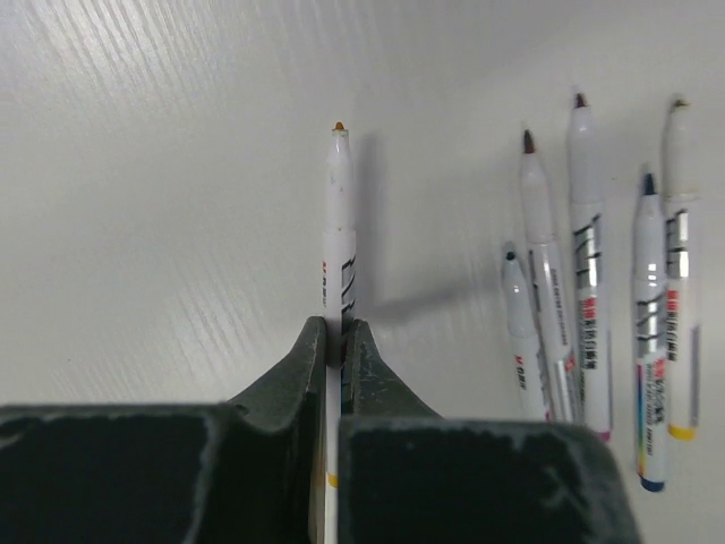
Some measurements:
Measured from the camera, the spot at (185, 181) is 14.3 cm away.
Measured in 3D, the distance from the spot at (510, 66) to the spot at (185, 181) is 10.7 cm.
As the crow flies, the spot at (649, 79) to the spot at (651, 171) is 2.8 cm.
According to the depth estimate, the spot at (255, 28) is 12.7 cm from the camera.
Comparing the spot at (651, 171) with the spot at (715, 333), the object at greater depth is the spot at (715, 333).
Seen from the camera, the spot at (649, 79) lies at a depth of 13.3 cm.
